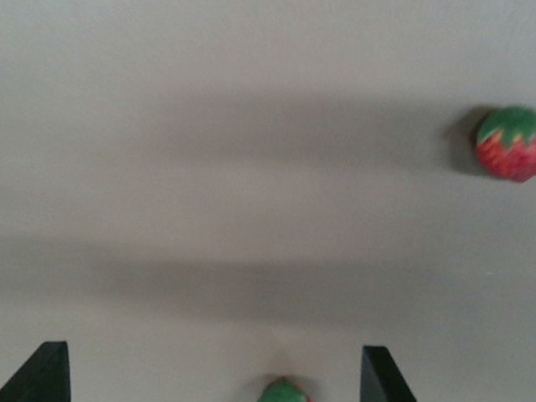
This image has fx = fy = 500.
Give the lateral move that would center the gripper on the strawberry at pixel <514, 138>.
right by 0.121 m
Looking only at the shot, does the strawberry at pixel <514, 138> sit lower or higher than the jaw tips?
higher
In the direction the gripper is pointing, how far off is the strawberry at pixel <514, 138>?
0.050 m
